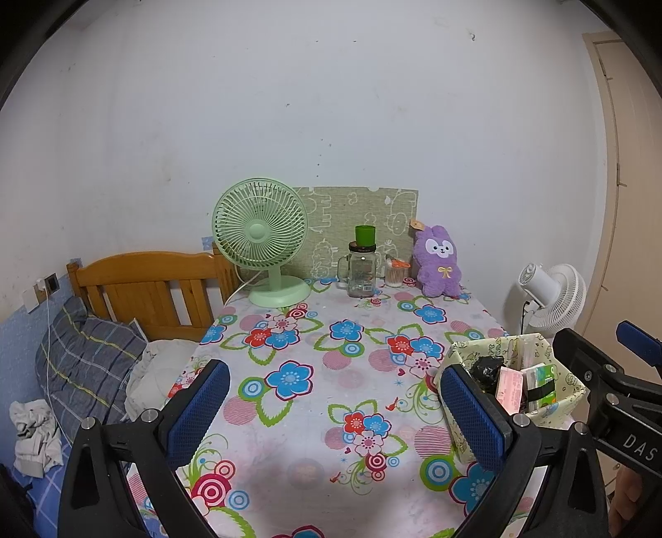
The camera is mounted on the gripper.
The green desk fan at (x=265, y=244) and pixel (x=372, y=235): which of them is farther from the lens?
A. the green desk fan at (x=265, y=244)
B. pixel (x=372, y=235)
B
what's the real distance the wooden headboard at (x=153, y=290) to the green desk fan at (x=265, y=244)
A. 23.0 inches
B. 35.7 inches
A
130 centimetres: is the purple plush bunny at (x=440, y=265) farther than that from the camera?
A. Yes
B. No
B
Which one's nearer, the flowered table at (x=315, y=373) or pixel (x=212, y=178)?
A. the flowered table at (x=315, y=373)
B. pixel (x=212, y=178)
A
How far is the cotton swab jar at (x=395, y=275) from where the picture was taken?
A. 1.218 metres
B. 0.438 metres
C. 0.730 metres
C
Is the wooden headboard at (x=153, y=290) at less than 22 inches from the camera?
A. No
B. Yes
A
